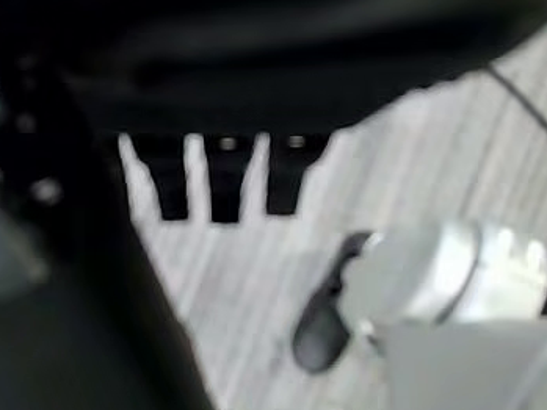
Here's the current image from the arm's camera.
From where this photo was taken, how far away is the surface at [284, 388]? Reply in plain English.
The surface at [284, 388] sits 24.7 in from the camera.

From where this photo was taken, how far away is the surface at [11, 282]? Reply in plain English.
The surface at [11, 282] sits 2.6 in from the camera.

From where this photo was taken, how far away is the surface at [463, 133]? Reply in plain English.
The surface at [463, 133] sits 25.8 in from the camera.

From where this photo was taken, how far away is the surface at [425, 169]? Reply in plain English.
The surface at [425, 169] sits 25.7 in from the camera.

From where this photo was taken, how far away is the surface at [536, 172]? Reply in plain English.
The surface at [536, 172] sits 26.1 in from the camera.

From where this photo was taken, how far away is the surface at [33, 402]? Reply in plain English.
The surface at [33, 402] sits 2.8 in from the camera.

